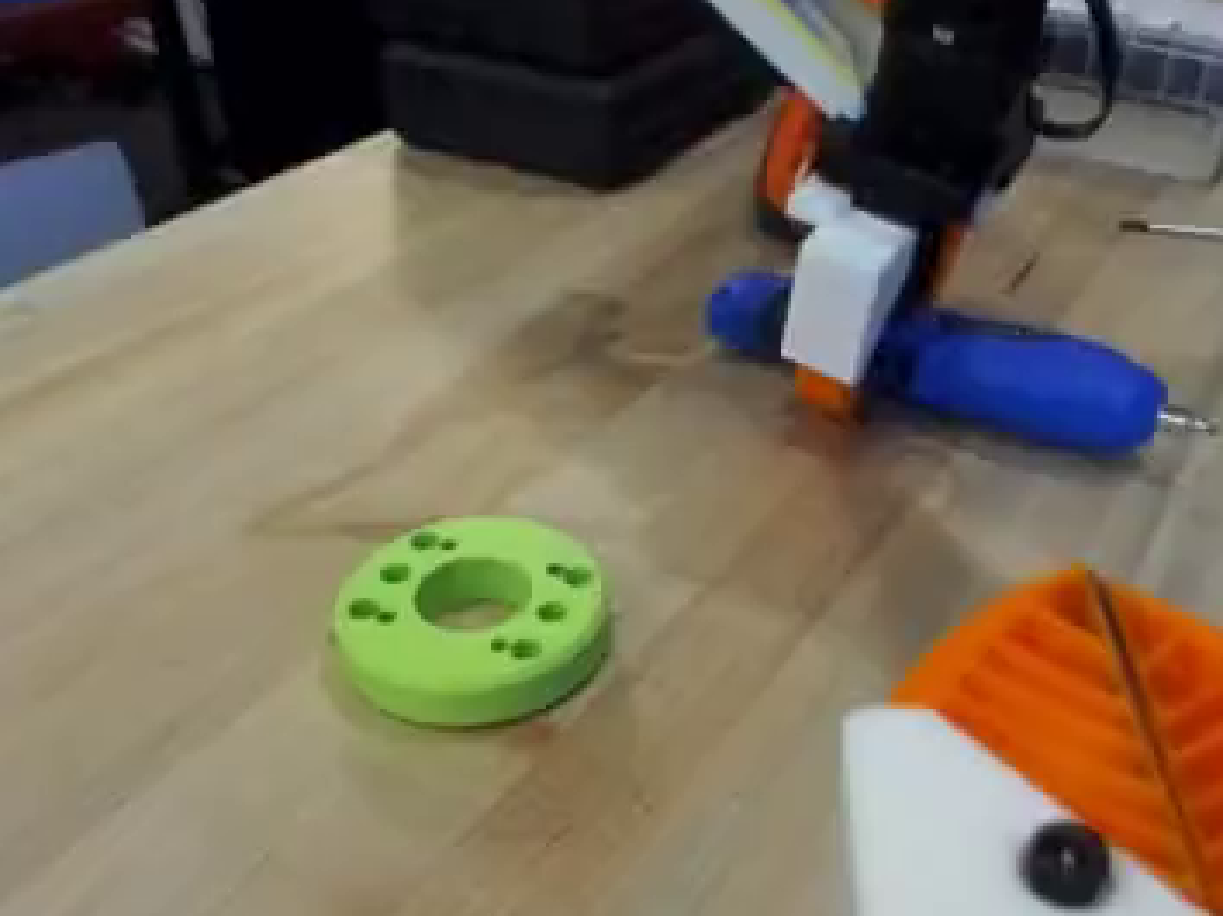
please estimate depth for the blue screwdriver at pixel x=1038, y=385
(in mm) Around 514 mm.
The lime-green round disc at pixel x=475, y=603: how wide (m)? Around 0.087 m.
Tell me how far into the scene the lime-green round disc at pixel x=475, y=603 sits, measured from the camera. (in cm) Around 43.3 cm.
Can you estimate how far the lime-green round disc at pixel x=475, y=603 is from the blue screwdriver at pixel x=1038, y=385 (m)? Around 0.241 m.
